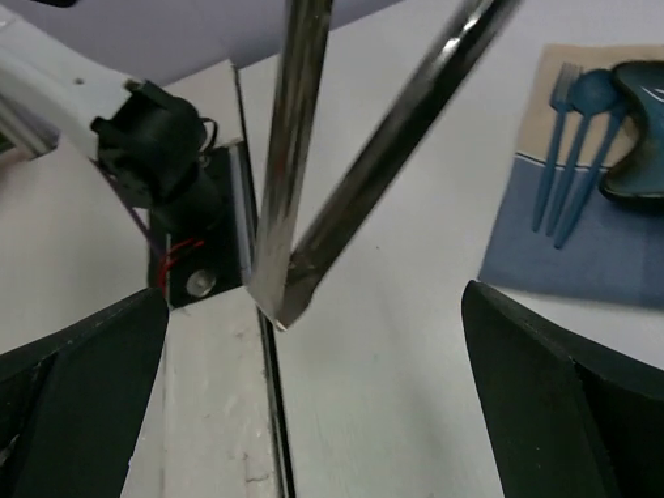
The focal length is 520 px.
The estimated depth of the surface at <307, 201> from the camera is 50.2 cm.
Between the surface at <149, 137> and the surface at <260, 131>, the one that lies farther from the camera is the surface at <260, 131>.
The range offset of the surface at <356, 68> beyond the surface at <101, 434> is 49.4 cm.
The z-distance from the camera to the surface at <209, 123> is 62.9 cm.
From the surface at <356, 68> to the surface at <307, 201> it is 20.2 cm.
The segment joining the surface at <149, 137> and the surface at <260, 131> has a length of 20.3 cm.
